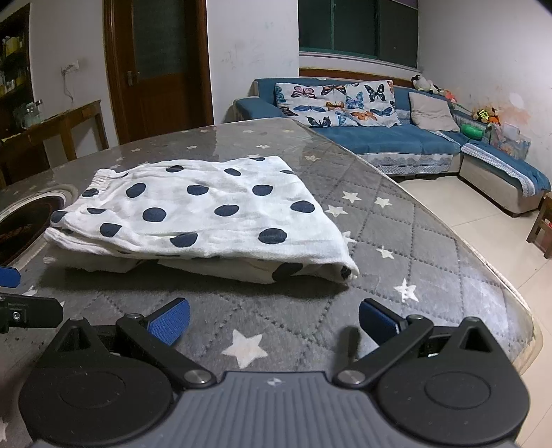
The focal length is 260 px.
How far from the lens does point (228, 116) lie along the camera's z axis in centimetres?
212.8

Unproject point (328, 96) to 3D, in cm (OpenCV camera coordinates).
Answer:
(44.4, -107.6, 198.6)

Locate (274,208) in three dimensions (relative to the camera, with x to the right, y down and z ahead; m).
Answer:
(-0.002, -0.014, 0.223)

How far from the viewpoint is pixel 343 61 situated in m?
2.439

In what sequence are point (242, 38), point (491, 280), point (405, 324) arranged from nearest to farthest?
point (405, 324), point (491, 280), point (242, 38)

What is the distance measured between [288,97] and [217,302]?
6.739 feet

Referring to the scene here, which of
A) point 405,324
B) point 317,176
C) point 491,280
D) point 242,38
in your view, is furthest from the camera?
point 242,38

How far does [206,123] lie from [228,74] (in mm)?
469

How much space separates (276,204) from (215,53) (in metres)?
2.149

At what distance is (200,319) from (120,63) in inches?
95.27

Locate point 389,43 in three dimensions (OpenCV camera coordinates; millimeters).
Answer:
(1482, -2393, 2593)

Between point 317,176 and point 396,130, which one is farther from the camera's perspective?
point 396,130

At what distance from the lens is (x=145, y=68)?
6.025 ft

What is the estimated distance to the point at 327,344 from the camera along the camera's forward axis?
145 millimetres

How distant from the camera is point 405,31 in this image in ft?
8.206

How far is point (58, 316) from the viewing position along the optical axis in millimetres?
116

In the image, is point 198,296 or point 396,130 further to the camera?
point 396,130

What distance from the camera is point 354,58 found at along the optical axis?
2441 mm

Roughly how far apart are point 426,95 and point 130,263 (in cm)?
299.3

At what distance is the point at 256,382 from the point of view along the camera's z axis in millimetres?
55

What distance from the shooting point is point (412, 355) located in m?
0.067

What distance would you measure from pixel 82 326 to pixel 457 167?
2.639 m

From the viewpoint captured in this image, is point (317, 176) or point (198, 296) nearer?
point (198, 296)
